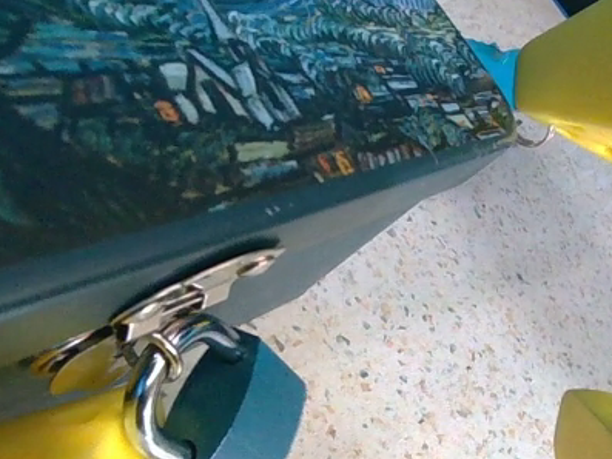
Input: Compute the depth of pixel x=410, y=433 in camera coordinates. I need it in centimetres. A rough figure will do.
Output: The distance between the camera and pixel x=410, y=433 comes out to 16 centimetres.
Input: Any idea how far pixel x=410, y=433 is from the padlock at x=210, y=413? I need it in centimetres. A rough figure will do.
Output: Measured in 3D, the distance from pixel x=410, y=433 to the padlock at x=210, y=413 is 9 centimetres.
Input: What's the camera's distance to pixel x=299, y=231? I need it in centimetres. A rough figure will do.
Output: Measured from the camera, pixel x=299, y=231 is 8 centimetres away.
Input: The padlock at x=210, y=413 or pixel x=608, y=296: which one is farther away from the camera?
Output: From the camera's viewpoint, the farther of the padlock at x=210, y=413 and pixel x=608, y=296 is pixel x=608, y=296.
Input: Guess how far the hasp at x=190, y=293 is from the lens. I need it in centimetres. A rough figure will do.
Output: The hasp at x=190, y=293 is at a depth of 7 centimetres.
